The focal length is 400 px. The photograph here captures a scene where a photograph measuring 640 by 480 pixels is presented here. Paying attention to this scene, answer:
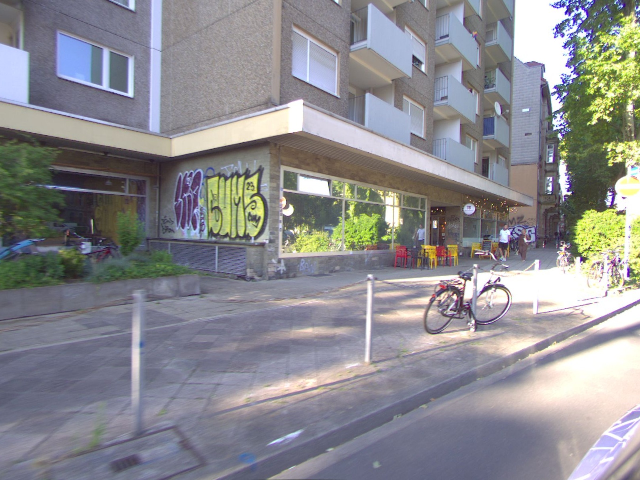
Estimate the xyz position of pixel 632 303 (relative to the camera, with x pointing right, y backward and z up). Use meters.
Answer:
(6.77, -9.05, -1.32)

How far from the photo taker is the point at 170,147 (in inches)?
485

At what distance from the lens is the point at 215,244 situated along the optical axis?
10868 mm

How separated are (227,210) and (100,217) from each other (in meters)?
7.81

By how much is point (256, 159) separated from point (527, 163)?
3865 cm

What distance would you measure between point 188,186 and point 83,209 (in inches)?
304

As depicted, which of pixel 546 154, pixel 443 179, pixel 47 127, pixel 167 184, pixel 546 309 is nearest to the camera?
pixel 546 309

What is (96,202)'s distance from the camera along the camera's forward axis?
1475 cm

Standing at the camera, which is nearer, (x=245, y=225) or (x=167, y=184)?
(x=245, y=225)

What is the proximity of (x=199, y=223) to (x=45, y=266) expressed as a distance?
625cm

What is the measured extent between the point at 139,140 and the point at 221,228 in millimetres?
3563

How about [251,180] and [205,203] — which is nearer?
[251,180]

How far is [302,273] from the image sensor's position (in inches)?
448

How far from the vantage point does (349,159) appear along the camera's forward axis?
504 inches

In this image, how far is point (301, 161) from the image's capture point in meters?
11.2

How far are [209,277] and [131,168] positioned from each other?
5264 millimetres

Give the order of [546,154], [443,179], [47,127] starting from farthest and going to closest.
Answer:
[546,154] > [443,179] > [47,127]

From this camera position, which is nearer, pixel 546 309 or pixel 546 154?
pixel 546 309

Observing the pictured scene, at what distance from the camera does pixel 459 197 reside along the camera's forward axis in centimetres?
2126

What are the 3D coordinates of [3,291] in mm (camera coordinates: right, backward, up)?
(-4419, -5313, -692)

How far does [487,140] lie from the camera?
2559cm

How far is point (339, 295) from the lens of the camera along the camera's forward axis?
26.9ft

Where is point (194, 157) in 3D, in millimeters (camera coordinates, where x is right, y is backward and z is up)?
(-3990, -12326, 2521)
